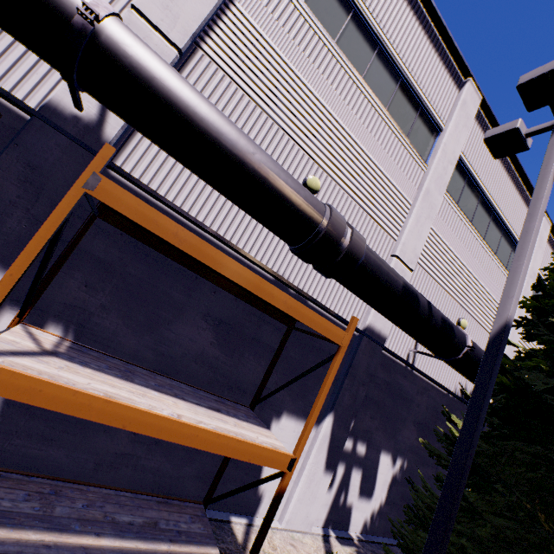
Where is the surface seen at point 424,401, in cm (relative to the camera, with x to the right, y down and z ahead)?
(501, 421, 940)

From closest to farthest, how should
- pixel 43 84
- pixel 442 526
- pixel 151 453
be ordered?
pixel 442 526, pixel 43 84, pixel 151 453

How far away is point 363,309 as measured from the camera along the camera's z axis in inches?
310

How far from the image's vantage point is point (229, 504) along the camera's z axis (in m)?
6.07

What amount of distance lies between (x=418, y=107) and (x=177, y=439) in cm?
1102

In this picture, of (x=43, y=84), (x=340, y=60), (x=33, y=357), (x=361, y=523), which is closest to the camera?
(x=33, y=357)

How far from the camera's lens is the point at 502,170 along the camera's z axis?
11.5 m

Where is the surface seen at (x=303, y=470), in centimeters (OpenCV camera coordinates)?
(65, 478, 685)

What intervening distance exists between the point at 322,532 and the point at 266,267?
7.06 meters

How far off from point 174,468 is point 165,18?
843 centimetres

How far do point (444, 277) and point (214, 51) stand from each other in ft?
31.0

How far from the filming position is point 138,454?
16.9 feet

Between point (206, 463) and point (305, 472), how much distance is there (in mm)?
2559

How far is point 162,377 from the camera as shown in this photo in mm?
5082

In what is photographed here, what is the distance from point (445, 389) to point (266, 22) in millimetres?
11902

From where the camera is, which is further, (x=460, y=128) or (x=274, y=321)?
(x=460, y=128)

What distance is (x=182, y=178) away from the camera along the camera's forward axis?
5.38 metres

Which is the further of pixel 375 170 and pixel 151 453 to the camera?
pixel 375 170

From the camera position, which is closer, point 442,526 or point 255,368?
point 442,526

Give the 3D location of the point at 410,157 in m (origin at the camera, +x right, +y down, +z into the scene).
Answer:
(4.19, -3.73, 8.67)

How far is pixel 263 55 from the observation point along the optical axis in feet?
20.1

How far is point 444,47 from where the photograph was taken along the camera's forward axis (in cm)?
935

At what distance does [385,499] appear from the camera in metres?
8.58
